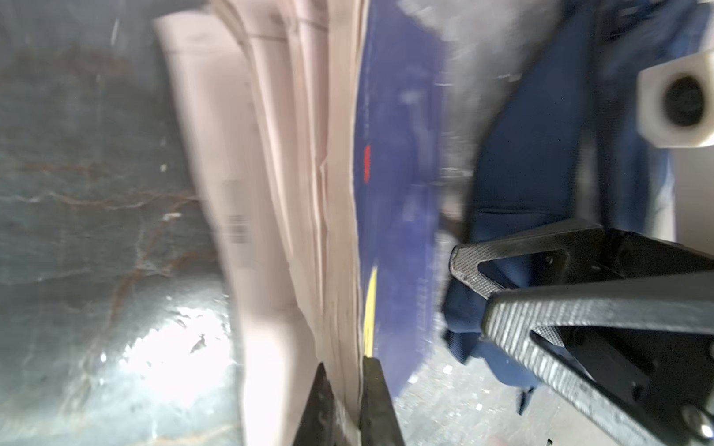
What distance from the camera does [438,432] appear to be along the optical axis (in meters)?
0.267

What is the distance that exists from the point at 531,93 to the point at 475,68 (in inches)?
2.07

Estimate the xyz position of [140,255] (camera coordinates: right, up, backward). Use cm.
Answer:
(-6.7, -0.9, -9.0)

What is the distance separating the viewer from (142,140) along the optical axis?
0.273 ft

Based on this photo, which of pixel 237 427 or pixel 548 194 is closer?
pixel 237 427

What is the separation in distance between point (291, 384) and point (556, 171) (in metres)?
0.192

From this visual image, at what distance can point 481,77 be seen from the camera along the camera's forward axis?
18.7cm

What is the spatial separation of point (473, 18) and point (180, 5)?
0.155 meters

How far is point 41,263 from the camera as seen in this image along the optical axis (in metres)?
0.076

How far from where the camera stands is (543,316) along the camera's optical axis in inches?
4.07

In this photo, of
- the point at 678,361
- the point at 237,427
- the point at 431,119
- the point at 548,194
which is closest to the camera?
the point at 678,361

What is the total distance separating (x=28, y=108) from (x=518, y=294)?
5.89 inches

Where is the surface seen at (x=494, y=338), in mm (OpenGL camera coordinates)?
(49, -38, -109)

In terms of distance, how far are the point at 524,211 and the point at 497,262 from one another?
42 mm

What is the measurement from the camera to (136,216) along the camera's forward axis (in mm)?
87

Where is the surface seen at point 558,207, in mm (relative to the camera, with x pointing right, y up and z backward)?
(124, 10, -186)

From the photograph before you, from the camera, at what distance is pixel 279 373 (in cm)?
13.2

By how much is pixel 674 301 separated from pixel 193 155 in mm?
152

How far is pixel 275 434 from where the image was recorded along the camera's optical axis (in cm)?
14.0

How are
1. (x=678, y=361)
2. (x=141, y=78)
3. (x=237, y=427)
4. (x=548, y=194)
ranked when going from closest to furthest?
(x=141, y=78) < (x=678, y=361) < (x=237, y=427) < (x=548, y=194)

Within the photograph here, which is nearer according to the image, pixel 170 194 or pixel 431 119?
pixel 170 194

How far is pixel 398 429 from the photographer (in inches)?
2.86

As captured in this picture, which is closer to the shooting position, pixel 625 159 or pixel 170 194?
pixel 170 194
